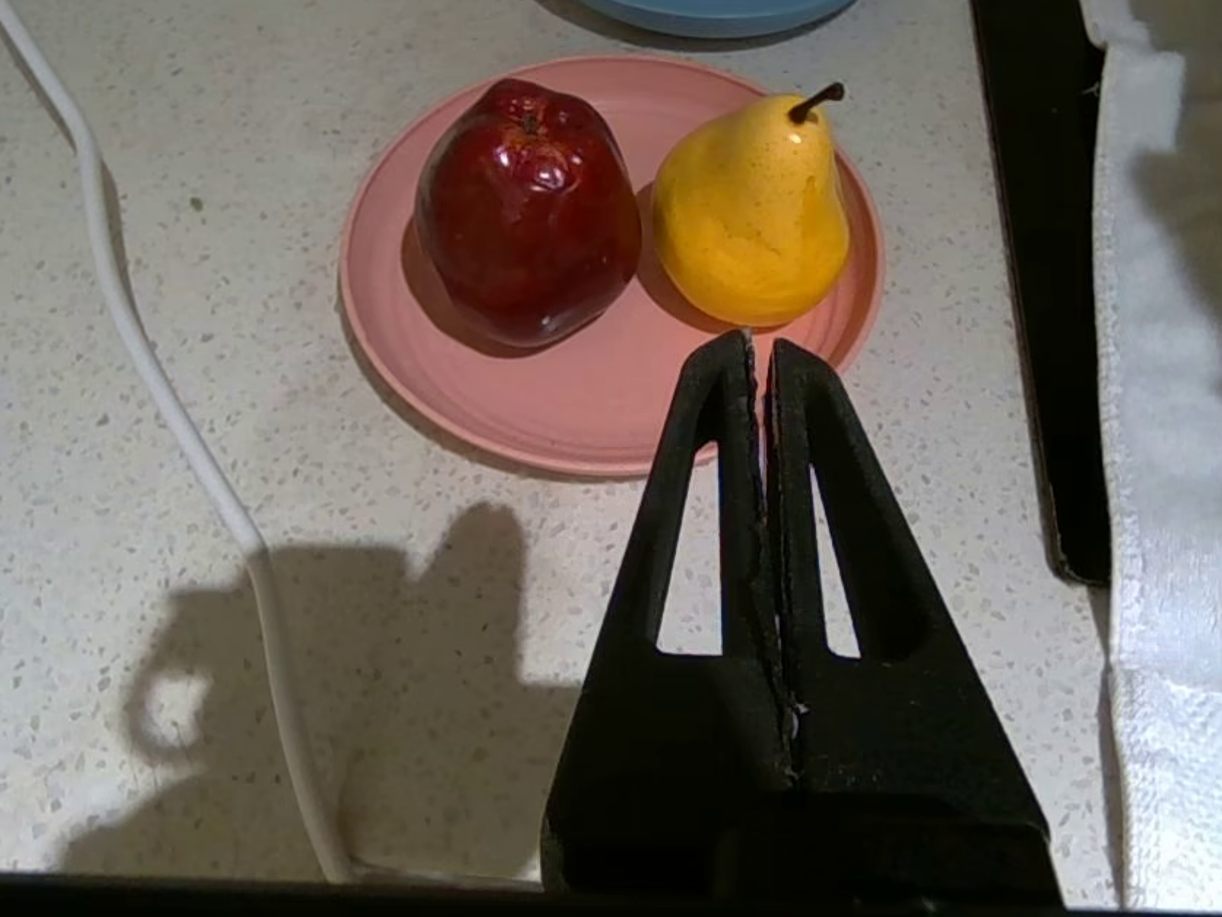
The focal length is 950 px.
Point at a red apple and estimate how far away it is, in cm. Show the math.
Position in the image: (526, 215)
Opposite edges: (471, 105), (587, 322)
Span in the image = sqrt((587 - 471)^2 + (322 - 105)^2) = 246 px
Physical span: about 7.1 cm
Distance = focal length * physical span / span in the image = 950 * 7.1 / 246 = 27.4 cm
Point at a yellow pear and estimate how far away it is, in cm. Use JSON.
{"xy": [746, 186], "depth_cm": 27.4}
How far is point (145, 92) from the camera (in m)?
0.37
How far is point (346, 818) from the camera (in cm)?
24.0
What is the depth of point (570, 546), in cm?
28.2
